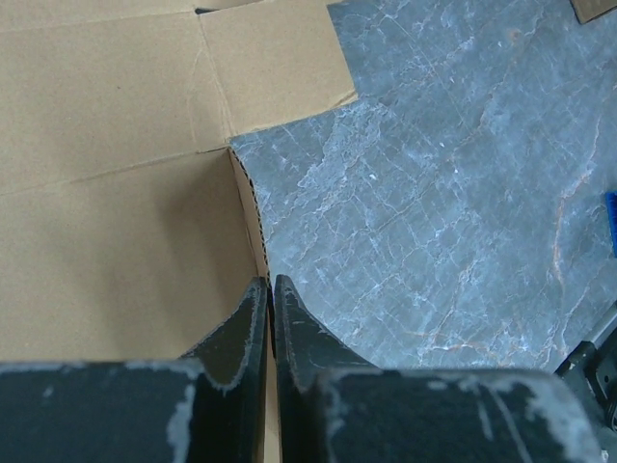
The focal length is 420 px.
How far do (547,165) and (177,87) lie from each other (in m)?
0.33

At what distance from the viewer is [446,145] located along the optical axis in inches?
13.29

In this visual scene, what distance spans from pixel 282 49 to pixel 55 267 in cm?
19.7

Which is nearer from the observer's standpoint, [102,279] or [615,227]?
[102,279]

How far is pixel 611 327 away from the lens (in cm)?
40.9

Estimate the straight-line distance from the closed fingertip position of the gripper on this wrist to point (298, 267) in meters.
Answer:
0.12

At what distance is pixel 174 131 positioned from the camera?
0.786ft

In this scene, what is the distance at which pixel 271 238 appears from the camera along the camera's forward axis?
263mm

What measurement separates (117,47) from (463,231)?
275mm

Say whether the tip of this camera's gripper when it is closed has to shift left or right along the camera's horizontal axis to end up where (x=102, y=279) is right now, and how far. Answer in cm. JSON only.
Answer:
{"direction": "left", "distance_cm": 9.7}

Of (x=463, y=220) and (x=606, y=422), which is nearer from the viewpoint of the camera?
(x=463, y=220)

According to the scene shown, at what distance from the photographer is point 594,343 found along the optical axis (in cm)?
39.6

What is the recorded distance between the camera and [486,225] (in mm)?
349

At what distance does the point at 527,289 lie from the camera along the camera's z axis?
363 mm

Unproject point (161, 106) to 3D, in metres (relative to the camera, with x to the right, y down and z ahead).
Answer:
(-0.086, -0.073, 0.237)

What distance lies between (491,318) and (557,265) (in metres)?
0.09

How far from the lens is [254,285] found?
0.13 m

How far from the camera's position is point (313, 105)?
287 millimetres

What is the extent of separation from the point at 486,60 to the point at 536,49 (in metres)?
0.07

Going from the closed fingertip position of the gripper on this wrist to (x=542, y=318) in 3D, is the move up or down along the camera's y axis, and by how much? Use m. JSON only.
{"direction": "down", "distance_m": 0.055}

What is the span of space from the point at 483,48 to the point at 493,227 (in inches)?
6.07

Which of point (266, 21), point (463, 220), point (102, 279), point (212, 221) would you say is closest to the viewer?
point (102, 279)

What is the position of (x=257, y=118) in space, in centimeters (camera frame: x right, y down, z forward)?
(-3.3, -7.3, 26.8)

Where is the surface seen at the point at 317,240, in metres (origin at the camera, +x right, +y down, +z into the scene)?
(0.005, 0.006, 0.277)

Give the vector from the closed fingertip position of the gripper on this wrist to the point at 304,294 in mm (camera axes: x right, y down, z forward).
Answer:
(10, 21, 120)

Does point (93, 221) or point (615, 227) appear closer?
point (93, 221)

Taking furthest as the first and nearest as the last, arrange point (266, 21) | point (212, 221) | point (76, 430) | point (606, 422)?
point (606, 422) > point (266, 21) > point (212, 221) > point (76, 430)
